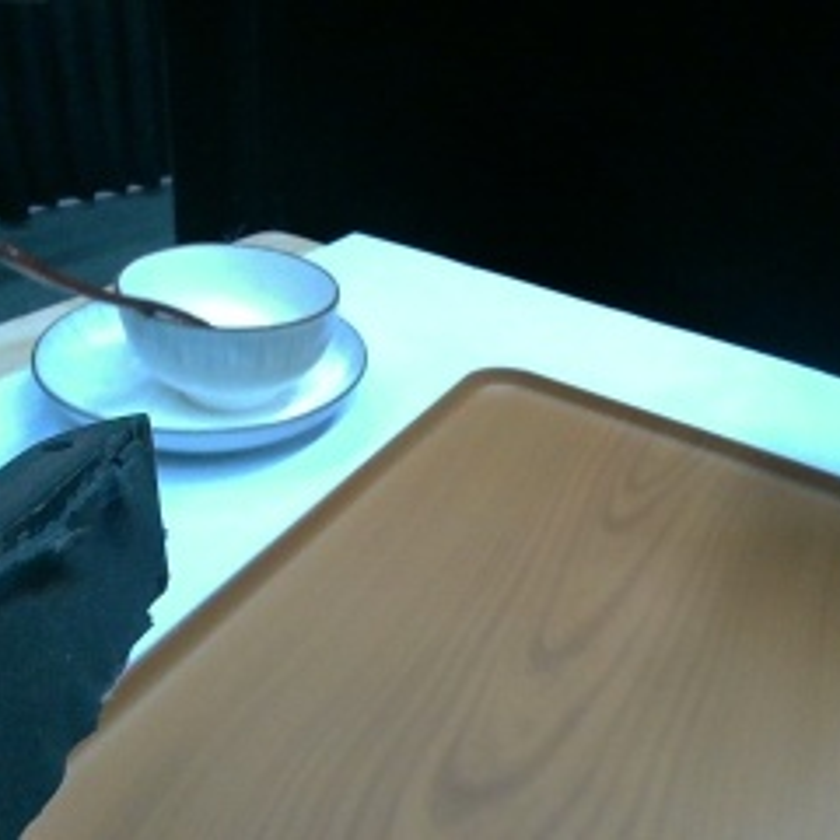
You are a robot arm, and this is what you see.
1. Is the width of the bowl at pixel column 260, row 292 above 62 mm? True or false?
True
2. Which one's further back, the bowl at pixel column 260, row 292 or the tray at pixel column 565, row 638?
The more distant is the bowl.
